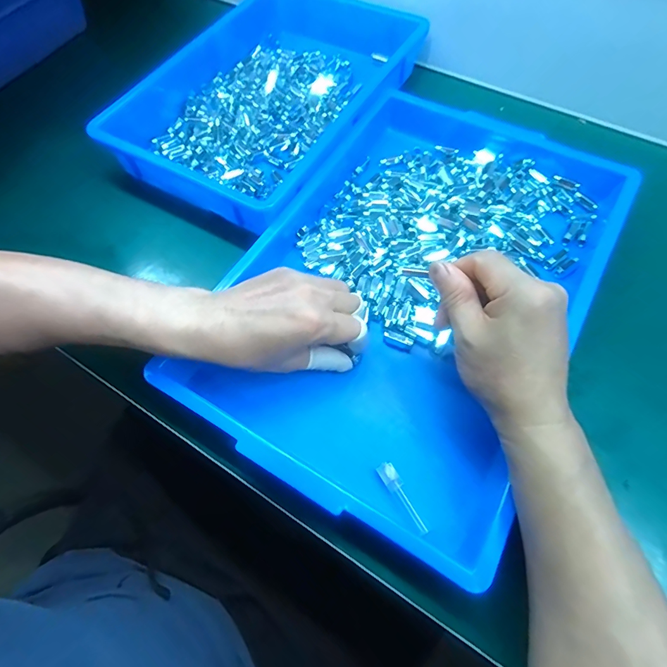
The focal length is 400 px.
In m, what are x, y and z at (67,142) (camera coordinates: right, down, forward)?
(-0.338, -0.243, 0.506)

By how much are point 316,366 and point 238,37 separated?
0.482 meters

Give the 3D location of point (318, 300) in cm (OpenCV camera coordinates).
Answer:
(-1.1, -2.4, 29.5)

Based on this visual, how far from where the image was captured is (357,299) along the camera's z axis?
0.325 metres

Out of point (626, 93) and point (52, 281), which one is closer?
point (52, 281)

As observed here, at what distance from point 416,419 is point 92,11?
0.818 metres

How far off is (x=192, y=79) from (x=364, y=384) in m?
0.443

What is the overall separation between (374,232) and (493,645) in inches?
13.70

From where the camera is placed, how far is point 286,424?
336 millimetres

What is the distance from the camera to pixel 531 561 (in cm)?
25.2

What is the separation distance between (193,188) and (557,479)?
0.408 m

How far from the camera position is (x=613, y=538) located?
22.7 centimetres

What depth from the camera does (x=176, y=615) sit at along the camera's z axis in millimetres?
393

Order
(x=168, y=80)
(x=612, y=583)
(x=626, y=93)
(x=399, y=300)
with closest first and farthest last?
(x=612, y=583)
(x=399, y=300)
(x=168, y=80)
(x=626, y=93)

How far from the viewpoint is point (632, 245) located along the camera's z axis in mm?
435

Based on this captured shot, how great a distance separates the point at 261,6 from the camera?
1.785 feet

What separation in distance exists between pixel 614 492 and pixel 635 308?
196 millimetres

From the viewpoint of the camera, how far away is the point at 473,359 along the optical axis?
26.4cm

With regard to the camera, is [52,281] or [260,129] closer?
[52,281]

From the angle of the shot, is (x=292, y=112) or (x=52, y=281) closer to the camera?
(x=52, y=281)

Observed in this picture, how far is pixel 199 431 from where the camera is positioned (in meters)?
0.338

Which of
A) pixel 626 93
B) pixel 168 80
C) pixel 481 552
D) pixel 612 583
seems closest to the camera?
pixel 612 583

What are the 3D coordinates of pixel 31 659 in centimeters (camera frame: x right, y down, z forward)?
(-19.0, 20.5, 25.1)
